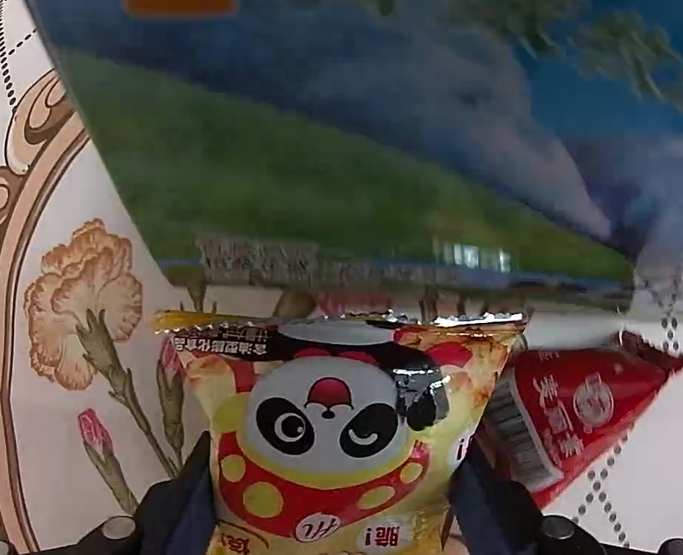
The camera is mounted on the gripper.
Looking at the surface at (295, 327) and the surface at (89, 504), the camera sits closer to the surface at (295, 327).
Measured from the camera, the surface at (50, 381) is 0.11 m away.
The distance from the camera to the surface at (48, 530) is 0.10 m.
